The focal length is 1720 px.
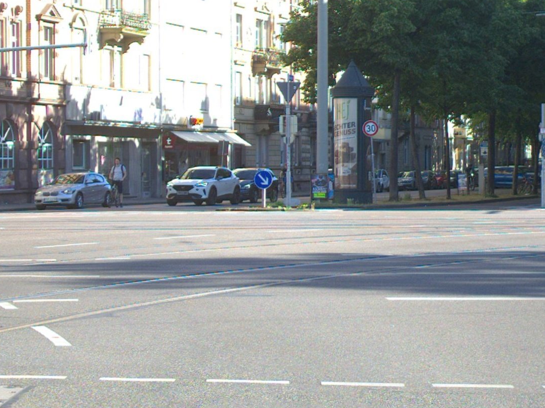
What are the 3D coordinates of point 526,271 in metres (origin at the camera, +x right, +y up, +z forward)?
(3.04, -0.80, 20.63)

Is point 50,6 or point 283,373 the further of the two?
point 50,6

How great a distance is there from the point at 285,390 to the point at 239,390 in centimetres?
29

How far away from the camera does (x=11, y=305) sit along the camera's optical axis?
52.9 feet

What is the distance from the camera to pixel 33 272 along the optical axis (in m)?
20.2

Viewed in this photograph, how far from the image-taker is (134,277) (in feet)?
64.4

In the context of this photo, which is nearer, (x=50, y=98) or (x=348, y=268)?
(x=348, y=268)

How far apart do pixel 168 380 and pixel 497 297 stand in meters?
7.19

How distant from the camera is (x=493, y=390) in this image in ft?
35.4

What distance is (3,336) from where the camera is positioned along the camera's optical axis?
1346 centimetres

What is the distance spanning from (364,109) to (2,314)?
165ft

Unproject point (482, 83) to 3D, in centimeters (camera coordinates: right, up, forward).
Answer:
(951, 543, 7761)

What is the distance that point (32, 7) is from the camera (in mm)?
72671

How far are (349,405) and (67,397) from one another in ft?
5.42

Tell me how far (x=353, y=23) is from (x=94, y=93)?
14.9 m

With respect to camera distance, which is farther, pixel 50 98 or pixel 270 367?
pixel 50 98

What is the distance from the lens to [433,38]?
7146cm

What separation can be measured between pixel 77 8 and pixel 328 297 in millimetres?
60857

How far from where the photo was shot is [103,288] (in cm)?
1820

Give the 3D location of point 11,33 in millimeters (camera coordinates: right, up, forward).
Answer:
(-10732, 6975, 71112)

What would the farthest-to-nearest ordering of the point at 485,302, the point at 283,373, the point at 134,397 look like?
the point at 485,302
the point at 283,373
the point at 134,397

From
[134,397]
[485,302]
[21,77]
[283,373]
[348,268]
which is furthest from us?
[21,77]

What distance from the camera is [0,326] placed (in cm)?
1422
